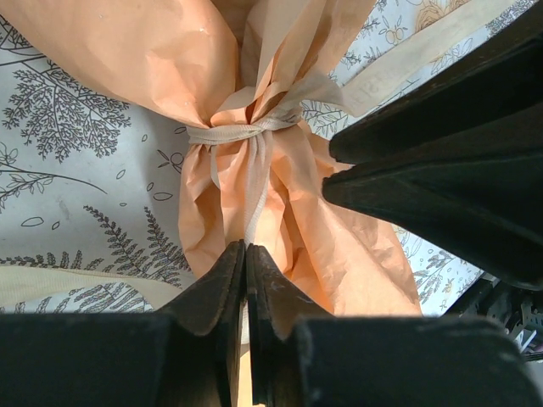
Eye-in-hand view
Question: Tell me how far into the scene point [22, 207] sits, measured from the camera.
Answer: About 15.2 centimeters.

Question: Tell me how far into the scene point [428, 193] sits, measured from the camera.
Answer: About 12.3 centimeters.

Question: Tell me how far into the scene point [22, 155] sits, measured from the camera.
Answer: About 15.1 centimeters.

